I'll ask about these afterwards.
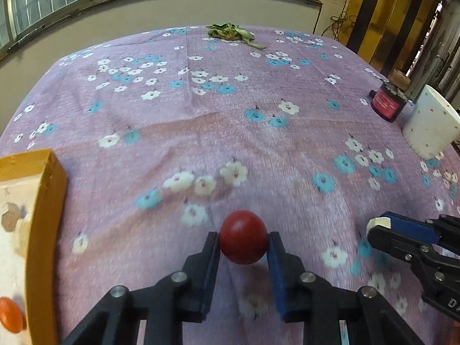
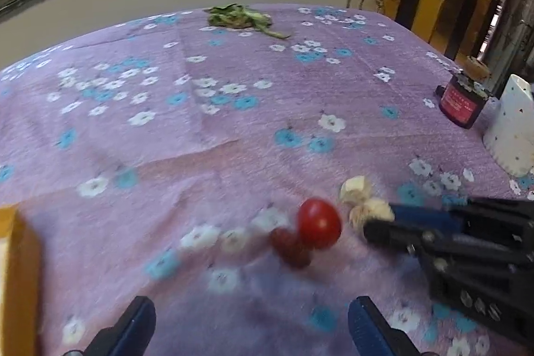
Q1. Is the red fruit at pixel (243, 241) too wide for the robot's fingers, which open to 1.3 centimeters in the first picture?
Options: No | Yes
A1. Yes

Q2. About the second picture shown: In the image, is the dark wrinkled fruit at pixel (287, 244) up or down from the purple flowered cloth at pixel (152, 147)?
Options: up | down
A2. down

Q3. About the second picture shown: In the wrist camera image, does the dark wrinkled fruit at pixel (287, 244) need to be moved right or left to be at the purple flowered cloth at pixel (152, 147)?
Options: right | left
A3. left

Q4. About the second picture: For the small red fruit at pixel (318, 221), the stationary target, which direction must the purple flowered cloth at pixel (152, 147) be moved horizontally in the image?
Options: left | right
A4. right

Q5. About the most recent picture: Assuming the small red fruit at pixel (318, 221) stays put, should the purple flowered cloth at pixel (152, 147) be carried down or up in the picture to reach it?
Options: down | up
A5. down

